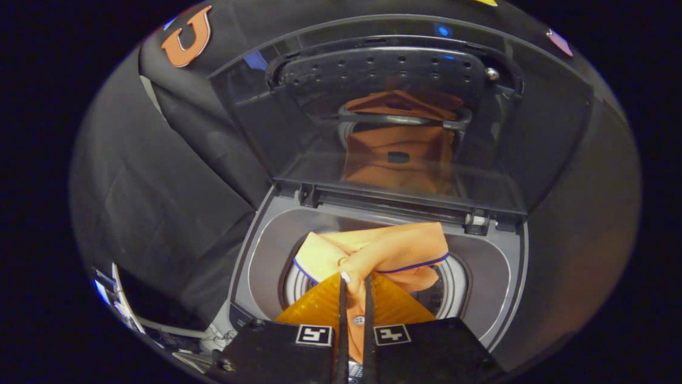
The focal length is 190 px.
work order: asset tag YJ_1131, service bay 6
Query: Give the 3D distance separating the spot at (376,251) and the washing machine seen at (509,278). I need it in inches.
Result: 6.2 in
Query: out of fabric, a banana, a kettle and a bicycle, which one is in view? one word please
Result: fabric
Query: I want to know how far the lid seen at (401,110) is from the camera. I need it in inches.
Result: 5.0 in
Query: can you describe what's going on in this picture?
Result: a gripper is holding a piece of orange cloth with dark blue edging over the round opening of what looks like a small top-loading washing machine. the see-through lid is propped open and shows a reflection of the cloth. dark fabric covers the area around it, with an orange letter-like shape near the top left.
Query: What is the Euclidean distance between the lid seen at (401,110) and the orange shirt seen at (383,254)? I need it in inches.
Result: 4.9 in
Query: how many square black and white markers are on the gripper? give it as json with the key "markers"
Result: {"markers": 2}
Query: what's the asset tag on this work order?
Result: the asset tag is YJ_1131.
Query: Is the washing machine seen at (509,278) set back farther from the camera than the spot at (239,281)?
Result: No
